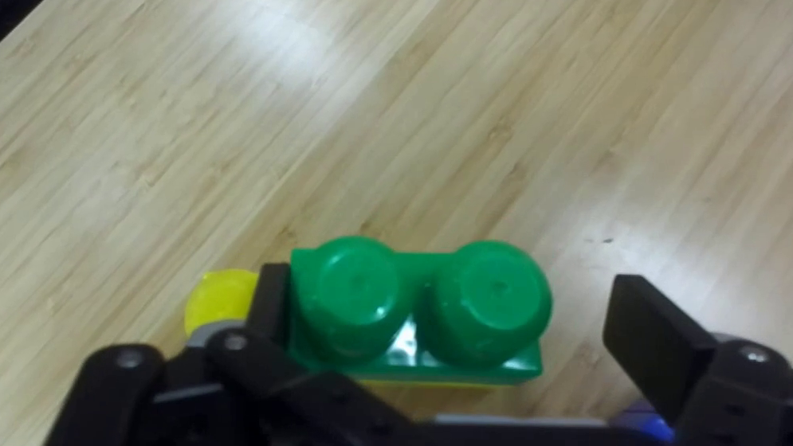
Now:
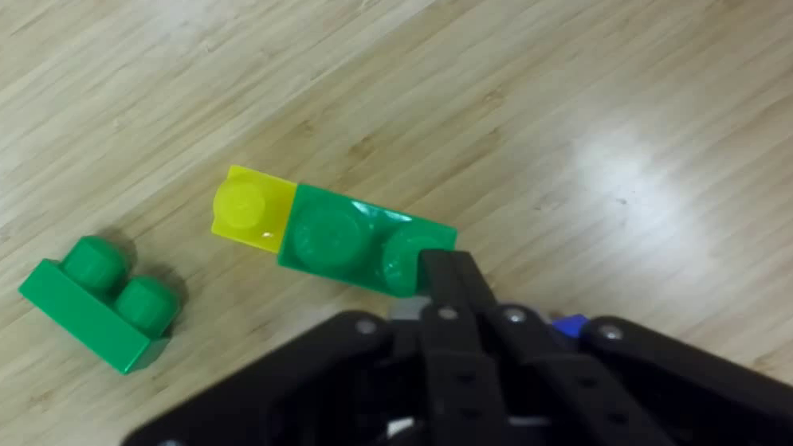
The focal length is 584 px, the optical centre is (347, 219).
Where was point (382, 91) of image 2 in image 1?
[367, 165]
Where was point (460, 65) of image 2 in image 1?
[446, 110]
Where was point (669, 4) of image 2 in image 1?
out of view
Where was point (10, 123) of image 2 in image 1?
out of view
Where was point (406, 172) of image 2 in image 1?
[428, 248]
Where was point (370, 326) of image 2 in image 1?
on the gripper
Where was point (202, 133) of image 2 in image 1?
[161, 281]
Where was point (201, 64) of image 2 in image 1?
[143, 202]
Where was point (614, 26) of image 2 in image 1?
[602, 20]
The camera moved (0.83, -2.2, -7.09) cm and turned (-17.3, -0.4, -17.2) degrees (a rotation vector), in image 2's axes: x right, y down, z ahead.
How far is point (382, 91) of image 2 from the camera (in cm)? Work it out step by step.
Same point in image 1: (367, 165)
Lens distortion: small
Without the rotation = (367, 165) rotated by (17.3, 0.4, 17.2) degrees = (417, -11)
Parallax in y = -11 - 91 = -102 px
Pixels from centre = -11 - 219 = -230 px
Depth = (focal length * move down - pixels from centre * move ahead) / parallax = (584 * (-2.2) - (-230) * (-7.09)) / (-102) = (-1284.8 - 1630.7) / (-102) = -2915.5 / (-102) = 28.6 cm
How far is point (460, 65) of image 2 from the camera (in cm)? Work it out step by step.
Same point in image 1: (446, 110)
Lens distortion: small
Without the rotation = (446, 110) rotated by (17.3, 0.4, 17.2) degrees = (519, -47)
Parallax in y = -47 - 65 = -112 px
Pixels from centre = -47 - 219 = -266 px
Depth = (focal length * move down - pixels from centre * move ahead) / parallax = (584 * (-2.2) - (-266) * (-7.09)) / (-112) = (-1284.8 - 1885.94) / (-112) = -3170.74 / (-112) = 28.3 cm
